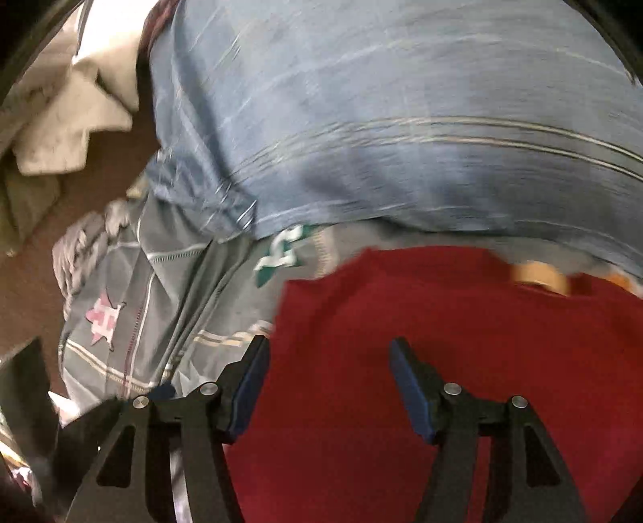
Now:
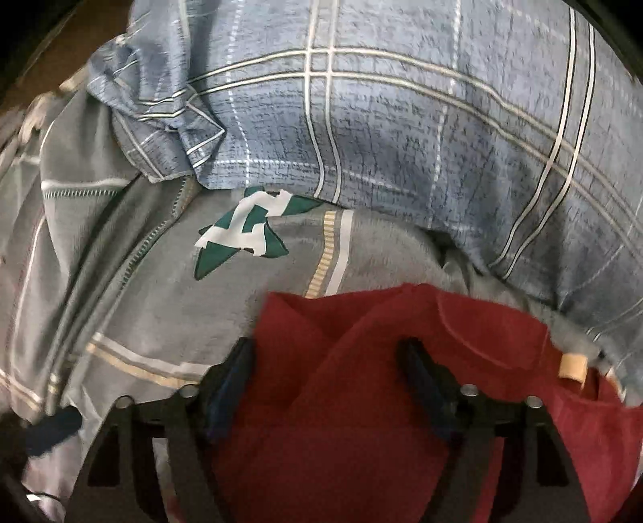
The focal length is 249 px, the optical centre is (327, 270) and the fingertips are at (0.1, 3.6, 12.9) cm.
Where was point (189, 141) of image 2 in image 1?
[237, 213]
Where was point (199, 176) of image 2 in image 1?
[250, 232]
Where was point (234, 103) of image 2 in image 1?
[254, 185]
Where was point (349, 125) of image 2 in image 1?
[333, 176]
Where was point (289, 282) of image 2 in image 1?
[306, 276]
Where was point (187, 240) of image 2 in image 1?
[251, 268]
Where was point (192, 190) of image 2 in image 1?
[248, 241]
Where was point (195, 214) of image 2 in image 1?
[253, 254]
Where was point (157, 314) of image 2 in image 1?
[237, 311]
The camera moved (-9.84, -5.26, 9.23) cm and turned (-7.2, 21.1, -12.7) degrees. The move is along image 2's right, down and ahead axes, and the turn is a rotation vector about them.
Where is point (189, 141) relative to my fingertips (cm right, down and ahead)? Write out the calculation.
In image 1: (237, 213)
Lens distortion: too large to triangulate
Estimated depth ≈ 17.7 cm
Right of the camera ≈ -12.4 cm
Down from the camera ≈ -11.7 cm
Offset = (right, down, depth) - fingertips = (-12.4, -11.7, 17.7) - (0.1, 3.6, 12.9) = (-12.5, -15.3, 4.8) cm
Between the fingers? no
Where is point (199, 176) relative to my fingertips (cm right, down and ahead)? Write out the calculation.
In image 1: (250, 232)
Lens distortion: too large to triangulate
Estimated depth ≈ 20.8 cm
Right of the camera ≈ -12.5 cm
Down from the camera ≈ -9.3 cm
Offset = (right, down, depth) - fingertips = (-12.5, -9.3, 20.8) - (0.1, 3.6, 12.9) = (-12.6, -12.9, 7.9) cm
Between the fingers? no
